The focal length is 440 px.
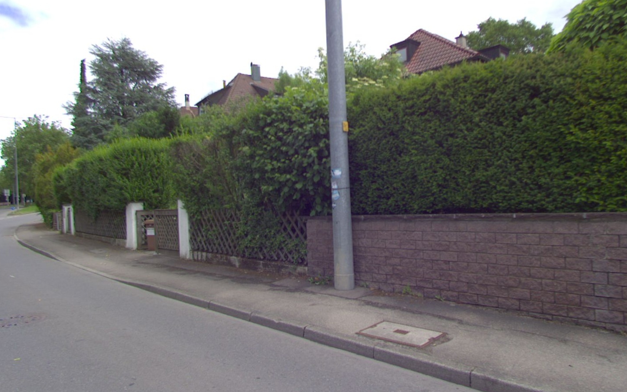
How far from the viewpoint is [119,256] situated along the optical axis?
11.5m

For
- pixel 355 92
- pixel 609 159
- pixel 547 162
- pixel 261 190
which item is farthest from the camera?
pixel 261 190

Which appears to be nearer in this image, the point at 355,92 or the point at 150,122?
the point at 355,92

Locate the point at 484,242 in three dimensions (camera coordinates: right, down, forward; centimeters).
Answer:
(213, 56, 542)

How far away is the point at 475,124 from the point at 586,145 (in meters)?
1.25

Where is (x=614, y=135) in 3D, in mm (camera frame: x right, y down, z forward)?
(3223, -627, 4628)

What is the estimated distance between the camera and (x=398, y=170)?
6.39 meters

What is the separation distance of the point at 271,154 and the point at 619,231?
523 centimetres

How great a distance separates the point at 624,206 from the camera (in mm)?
4393

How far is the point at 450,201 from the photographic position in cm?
610

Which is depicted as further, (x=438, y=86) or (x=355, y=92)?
(x=355, y=92)

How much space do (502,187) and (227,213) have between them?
584 centimetres

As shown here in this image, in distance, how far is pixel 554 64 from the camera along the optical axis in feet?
16.2

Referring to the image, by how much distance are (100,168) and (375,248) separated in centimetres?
1154

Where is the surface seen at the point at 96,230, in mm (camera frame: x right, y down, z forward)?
(-8158, 1265, 16671)

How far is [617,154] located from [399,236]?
2791mm

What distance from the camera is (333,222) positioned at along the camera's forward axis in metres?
6.74

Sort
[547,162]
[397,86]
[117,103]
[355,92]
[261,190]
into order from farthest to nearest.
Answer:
[117,103] > [261,190] > [355,92] > [397,86] > [547,162]

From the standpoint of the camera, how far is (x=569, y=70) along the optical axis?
191 inches

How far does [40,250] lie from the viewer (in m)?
14.1

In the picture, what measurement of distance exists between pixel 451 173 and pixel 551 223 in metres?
1.43

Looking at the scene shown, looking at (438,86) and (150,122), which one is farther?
(150,122)

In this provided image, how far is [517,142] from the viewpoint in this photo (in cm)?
518
